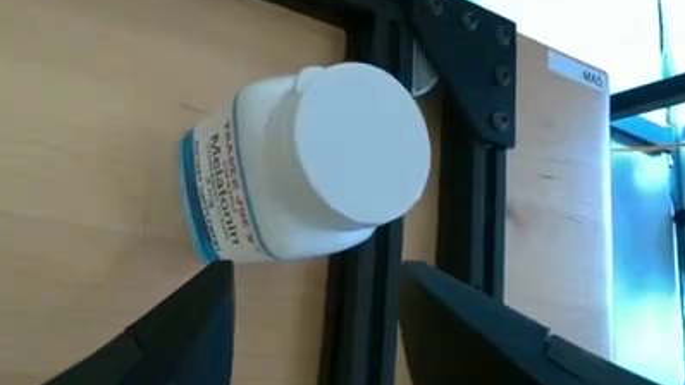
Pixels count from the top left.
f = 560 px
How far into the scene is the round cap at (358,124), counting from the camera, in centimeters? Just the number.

13.1

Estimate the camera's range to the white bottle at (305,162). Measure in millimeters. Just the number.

124

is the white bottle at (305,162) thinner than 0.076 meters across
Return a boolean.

true

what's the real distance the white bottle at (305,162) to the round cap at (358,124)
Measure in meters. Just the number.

0.018

